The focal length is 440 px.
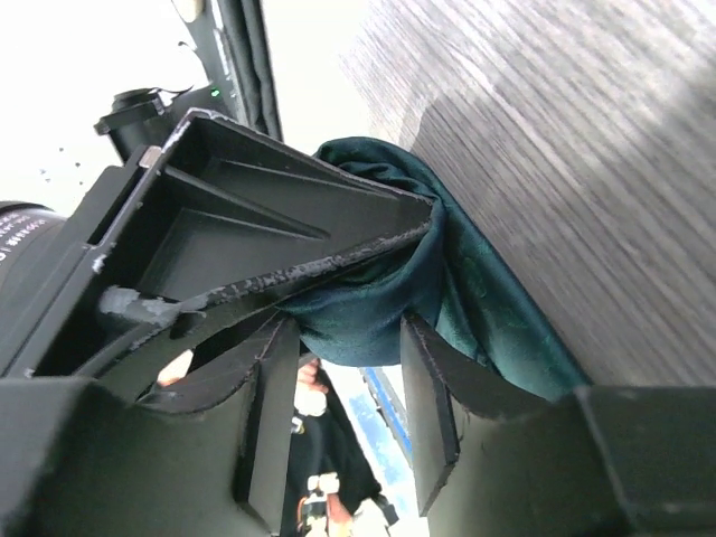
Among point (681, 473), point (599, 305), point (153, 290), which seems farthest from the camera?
point (153, 290)

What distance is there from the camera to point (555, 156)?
0.289 feet

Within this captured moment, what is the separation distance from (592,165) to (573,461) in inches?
2.36

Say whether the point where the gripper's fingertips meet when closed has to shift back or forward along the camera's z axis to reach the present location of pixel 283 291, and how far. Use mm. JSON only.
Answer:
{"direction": "back", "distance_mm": 27}

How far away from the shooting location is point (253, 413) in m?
0.083

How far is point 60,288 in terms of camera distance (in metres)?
0.101

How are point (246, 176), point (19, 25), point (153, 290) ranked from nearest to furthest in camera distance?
point (153, 290) → point (246, 176) → point (19, 25)

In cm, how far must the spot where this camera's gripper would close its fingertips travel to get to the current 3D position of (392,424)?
28.4

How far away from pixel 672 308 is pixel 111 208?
13.8 centimetres

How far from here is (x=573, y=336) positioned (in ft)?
0.350

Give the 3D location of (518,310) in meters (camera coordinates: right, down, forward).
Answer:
(0.043, 0.011, 0.118)

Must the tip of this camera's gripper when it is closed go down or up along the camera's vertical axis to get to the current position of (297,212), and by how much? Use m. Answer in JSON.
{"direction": "up", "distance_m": 0.035}

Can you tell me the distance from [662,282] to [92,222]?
0.451 feet

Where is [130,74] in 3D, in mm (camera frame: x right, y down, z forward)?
(-383, -324, 725)

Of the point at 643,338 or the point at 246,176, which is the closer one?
the point at 643,338

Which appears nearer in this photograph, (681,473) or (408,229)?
(681,473)

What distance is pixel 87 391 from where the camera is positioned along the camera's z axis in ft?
0.128

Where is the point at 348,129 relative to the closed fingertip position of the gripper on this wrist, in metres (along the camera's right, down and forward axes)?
(-0.002, -0.079, 0.044)

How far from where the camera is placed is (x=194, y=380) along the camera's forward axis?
84mm

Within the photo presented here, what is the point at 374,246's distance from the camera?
12.5 centimetres

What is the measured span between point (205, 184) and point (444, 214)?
2.80 inches

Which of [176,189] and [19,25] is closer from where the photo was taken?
[176,189]

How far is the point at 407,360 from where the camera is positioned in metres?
0.135

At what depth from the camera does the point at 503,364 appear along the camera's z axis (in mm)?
134

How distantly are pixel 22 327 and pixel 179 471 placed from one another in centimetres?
6.5

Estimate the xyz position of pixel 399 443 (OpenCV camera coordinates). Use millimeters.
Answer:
(37, 163, 407)

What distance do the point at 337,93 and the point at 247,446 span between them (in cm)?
15.3
